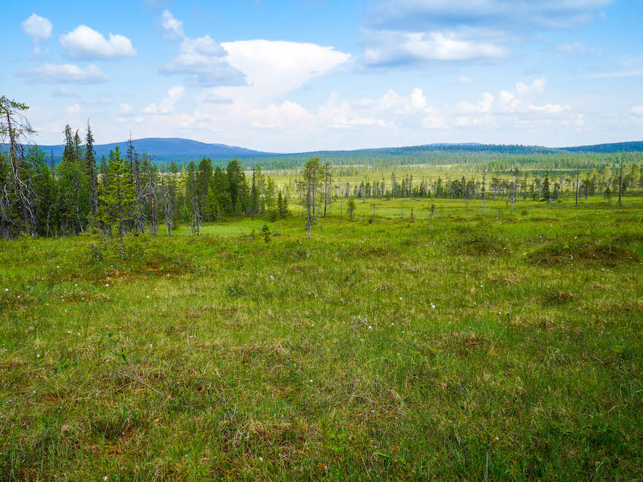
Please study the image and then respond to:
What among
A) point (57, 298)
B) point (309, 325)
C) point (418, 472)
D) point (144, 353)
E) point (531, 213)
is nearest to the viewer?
point (418, 472)

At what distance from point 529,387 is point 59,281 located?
14.8m

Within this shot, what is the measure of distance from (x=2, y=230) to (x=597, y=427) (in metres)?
74.1

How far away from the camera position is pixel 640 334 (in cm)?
745

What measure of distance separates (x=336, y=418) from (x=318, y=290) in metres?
6.87

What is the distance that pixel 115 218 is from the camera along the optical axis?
1774 cm

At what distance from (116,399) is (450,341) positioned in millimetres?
6147

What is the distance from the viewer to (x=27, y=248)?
1931 cm

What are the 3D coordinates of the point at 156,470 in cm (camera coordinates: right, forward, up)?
(-188, 415, -263)

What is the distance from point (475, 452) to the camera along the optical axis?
4359mm

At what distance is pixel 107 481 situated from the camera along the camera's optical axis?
4035 millimetres

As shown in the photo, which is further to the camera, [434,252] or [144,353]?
[434,252]

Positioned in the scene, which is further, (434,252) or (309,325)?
(434,252)

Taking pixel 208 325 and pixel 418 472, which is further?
pixel 208 325

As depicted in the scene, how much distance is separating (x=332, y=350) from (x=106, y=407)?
3881 mm

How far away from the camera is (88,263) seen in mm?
15999

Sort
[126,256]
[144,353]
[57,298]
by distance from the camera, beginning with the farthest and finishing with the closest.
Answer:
[126,256] → [57,298] → [144,353]

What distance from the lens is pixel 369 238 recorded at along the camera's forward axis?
90.2ft

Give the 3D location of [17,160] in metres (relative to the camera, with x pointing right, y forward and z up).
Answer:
(-20.99, 25.00, 5.57)

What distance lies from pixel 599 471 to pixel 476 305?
6295mm

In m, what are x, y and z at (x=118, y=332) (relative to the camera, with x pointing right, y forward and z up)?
(-4.56, 8.15, -2.07)

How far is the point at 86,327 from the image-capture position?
8.50 meters

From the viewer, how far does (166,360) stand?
6.84m
